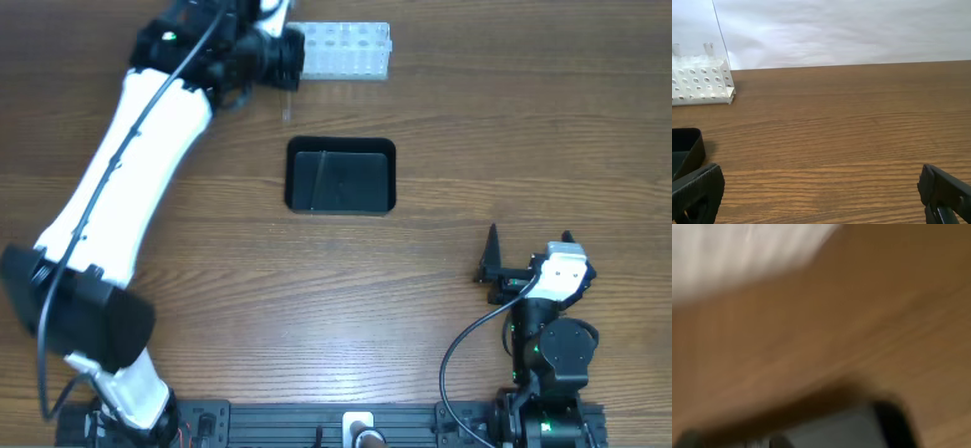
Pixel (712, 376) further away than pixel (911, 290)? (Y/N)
N

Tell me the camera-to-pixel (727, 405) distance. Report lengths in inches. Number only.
13.0

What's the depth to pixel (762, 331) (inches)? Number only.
13.8

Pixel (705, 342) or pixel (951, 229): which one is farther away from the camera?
pixel (951, 229)

